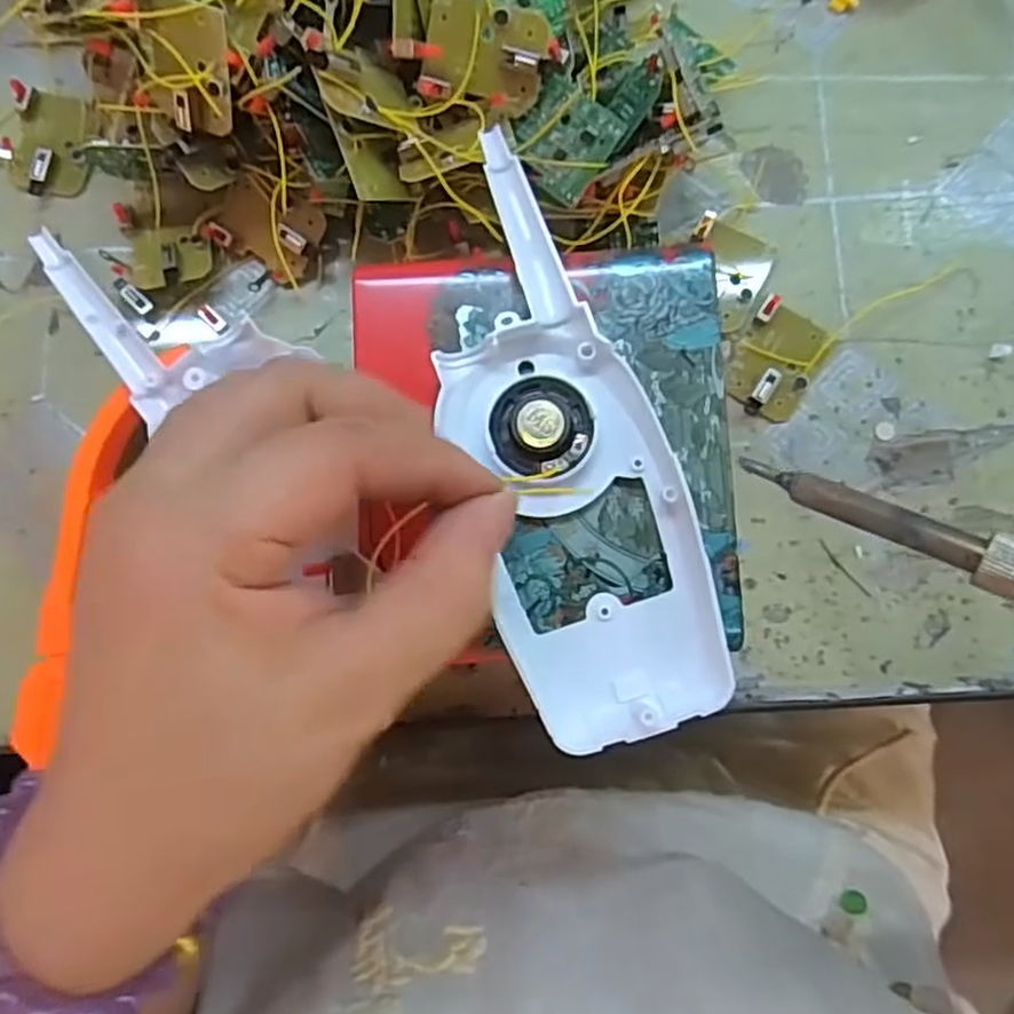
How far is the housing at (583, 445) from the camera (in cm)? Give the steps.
Edge pixels: (480, 136), (658, 734)
True span ~ 17.0 cm
Apparent span = sqrt((658 - 480)**2 + (734 - 136)**2) = 624 px
Focal length ~ 780 px
Depth = focal length * true span / apparent span = 780 * 17.0 / 624 = 21.2 cm
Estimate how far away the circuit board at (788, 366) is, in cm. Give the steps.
Edge pixels: (811, 320), (745, 412)
True span ~ 4.5 cm
Apparent span = sqrt((811 - 745)**2 + (412 - 320)**2) = 113 px
Depth = focal length * true span / apparent span = 780 * 4.5 / 113 = 31.1 cm
